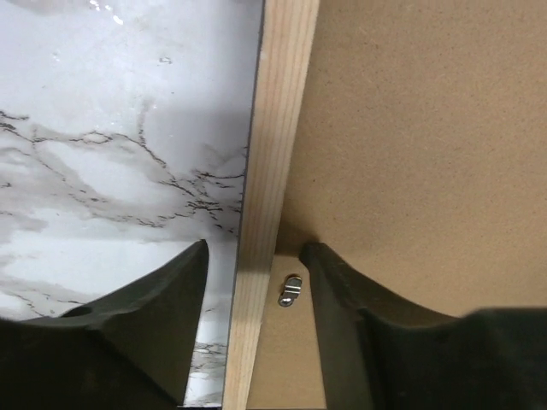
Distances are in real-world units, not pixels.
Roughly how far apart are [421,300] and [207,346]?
0.425 ft

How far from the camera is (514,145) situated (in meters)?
0.14

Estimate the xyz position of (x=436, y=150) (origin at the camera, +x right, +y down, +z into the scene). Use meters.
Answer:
(0.066, -0.024, 0.136)

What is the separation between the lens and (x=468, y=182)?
14.5cm

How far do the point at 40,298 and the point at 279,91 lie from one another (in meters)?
0.17

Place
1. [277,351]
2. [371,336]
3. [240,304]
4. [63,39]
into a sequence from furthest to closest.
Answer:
1. [277,351]
2. [240,304]
3. [63,39]
4. [371,336]

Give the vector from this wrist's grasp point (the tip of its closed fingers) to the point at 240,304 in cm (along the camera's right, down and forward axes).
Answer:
(-1.0, 2.6, 0.7)

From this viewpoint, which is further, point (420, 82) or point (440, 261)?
point (440, 261)

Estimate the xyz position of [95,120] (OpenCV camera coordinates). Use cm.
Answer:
(-6.7, -3.3, 12.3)

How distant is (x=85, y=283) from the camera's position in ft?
0.56

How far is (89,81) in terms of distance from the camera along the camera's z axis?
0.12 meters

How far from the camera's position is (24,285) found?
0.17 metres

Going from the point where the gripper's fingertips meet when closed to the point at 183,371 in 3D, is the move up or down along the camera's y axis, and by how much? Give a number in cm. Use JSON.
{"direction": "down", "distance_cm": 3.2}

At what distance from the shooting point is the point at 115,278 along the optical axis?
0.17 metres

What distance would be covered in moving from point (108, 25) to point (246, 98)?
0.163ft

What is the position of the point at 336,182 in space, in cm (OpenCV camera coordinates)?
(2.6, -1.1, 14.2)

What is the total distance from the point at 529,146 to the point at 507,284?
0.08 m

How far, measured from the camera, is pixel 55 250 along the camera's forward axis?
157 millimetres

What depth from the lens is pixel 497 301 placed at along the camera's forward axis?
0.618 ft

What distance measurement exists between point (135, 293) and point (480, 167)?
0.465ft

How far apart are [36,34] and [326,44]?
0.10 metres

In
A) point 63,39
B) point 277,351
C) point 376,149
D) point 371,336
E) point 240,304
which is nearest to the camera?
point 371,336

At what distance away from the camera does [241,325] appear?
165mm

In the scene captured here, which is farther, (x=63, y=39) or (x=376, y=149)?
(x=376, y=149)

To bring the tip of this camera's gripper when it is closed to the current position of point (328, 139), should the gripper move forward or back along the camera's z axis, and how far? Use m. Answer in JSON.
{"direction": "back", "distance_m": 0.018}

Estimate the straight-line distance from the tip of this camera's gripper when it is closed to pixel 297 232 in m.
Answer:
0.02

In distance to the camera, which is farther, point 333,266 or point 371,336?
point 333,266
